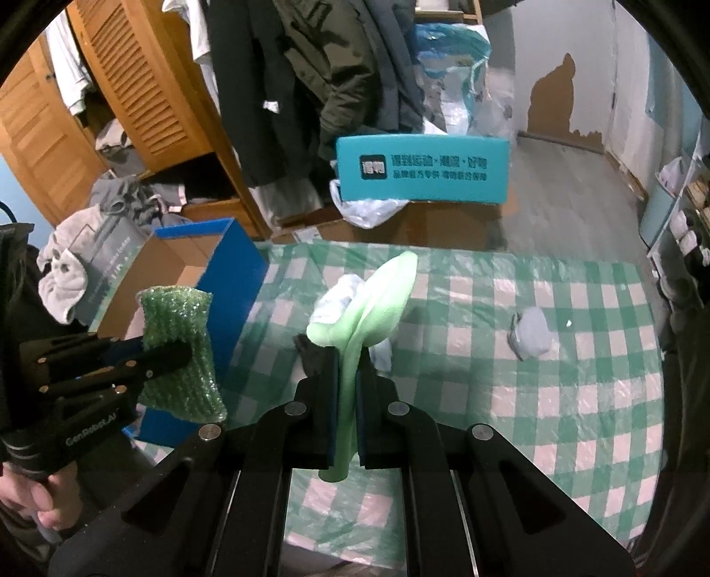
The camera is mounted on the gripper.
The depth gap between the surface at (x=472, y=461) and the farther surface at (x=469, y=341) is 0.243 meters.
Looking at the surface at (x=160, y=256) and the surface at (x=238, y=269), what sits nearer the lens is the surface at (x=238, y=269).
From the lens, the surface at (x=315, y=412) is about 0.080 meters away.
The z-distance from the camera to the surface at (x=316, y=302) is 0.367 meters.
